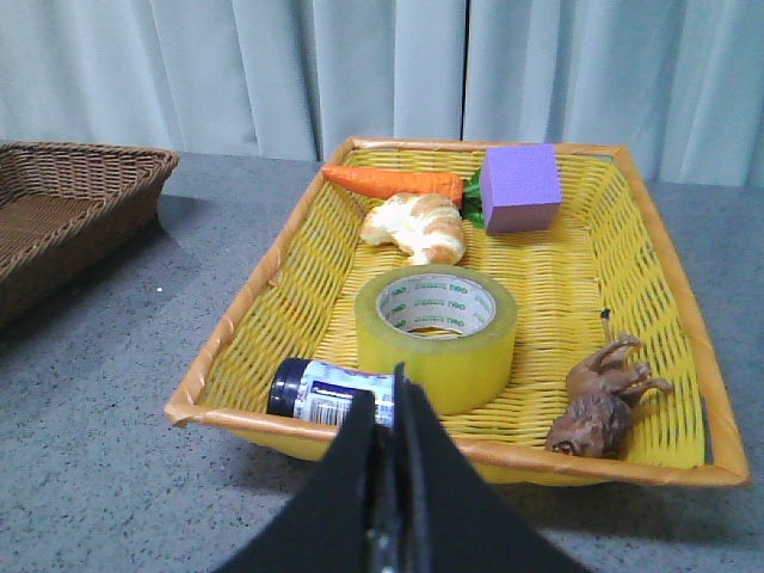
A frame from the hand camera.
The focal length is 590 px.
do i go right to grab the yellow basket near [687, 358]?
Yes
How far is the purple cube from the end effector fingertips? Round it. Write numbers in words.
Seventeen inches
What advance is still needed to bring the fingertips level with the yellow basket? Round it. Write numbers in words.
Eight inches
